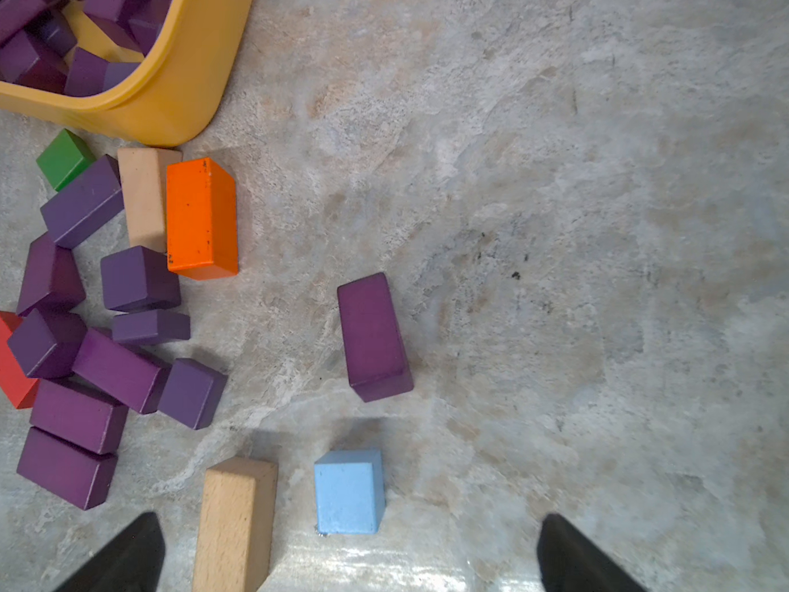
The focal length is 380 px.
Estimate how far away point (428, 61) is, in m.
0.244
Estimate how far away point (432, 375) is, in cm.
22.4
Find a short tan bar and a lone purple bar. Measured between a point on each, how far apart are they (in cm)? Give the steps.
Short tan bar: pixel (236, 530), depth ~ 20.9 cm
Lone purple bar: pixel (373, 337), depth ~ 21.4 cm
Offset across the image ~ 12.3 cm
Depth offset = 21.4 - 20.9 = 0.5 cm
Straight-line distance = sqrt(offset across the image**2 + depth offset**2) = sqrt(12.3**2 + 0.5**2) = 12.3 cm
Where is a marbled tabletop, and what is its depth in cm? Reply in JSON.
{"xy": [606, 212], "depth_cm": 21.4}
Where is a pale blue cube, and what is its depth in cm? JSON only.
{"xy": [347, 493], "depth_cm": 20.0}
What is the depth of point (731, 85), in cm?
20.8
